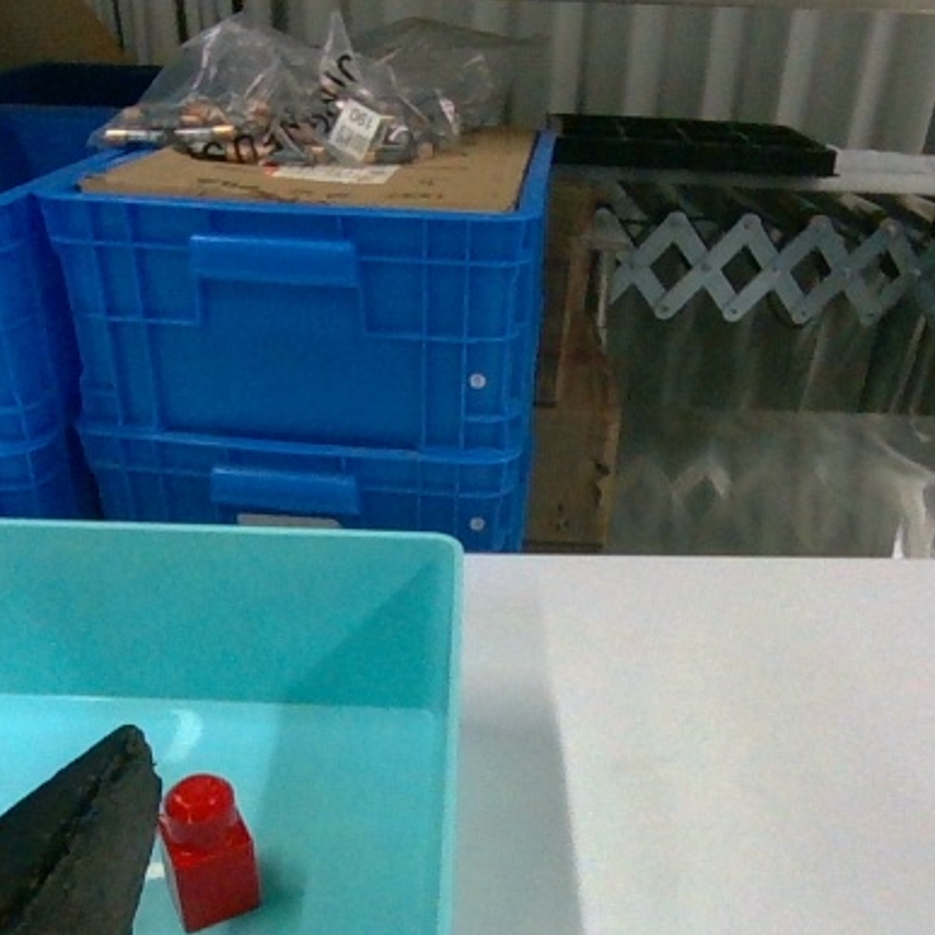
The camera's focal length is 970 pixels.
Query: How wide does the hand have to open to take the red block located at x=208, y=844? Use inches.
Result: 1.2in
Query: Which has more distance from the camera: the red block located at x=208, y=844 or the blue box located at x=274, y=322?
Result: the blue box
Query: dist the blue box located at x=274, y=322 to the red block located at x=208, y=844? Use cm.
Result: 37.2cm
